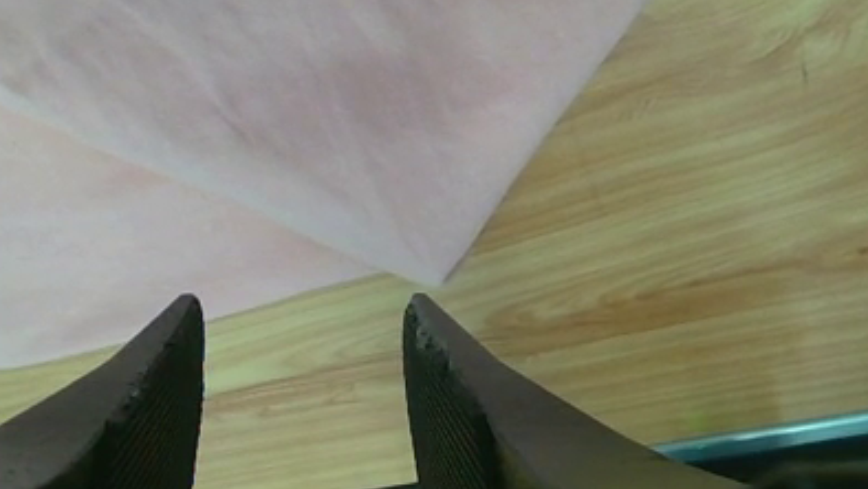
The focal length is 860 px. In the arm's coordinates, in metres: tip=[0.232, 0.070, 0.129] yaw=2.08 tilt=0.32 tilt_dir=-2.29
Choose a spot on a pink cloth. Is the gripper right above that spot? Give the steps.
Pink cloth: pixel (51, 3)
Going straight down, the gripper lands at: (345, 84)
Offset right in the picture ~ -0.086 m
Offset up in the picture ~ 0.015 m
Picture right, in the arm's axes = (cos(yaw), sin(yaw)) = (cos(2.08), sin(2.08)) = (-0.487, 0.873)
Picture up, in the arm's axes = (-sin(yaw), cos(yaw)) = (-0.873, -0.487)
Move = offset right * picture right + offset up * picture up = -0.086 * (-0.487, 0.873) + 0.015 * (-0.873, -0.487) = (0.029, -0.082) m
New position = tip + move = (0.232, 0.070) + (0.029, -0.082) = (0.261, -0.012) m
Length of the move = sqrt(0.029**2 + (-0.082)**2) = 0.087 m
Lined up (within 0.02 m)? 0.087 >= 0.02, so no
